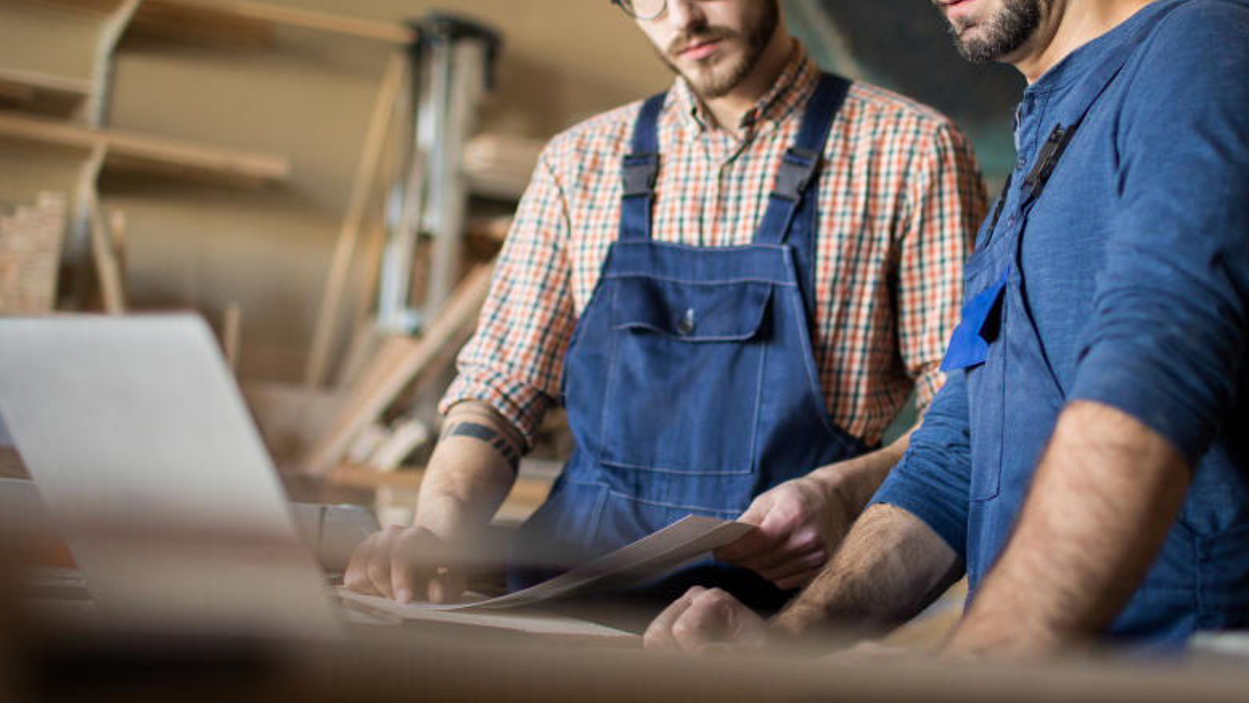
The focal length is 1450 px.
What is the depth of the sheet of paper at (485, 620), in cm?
113.6
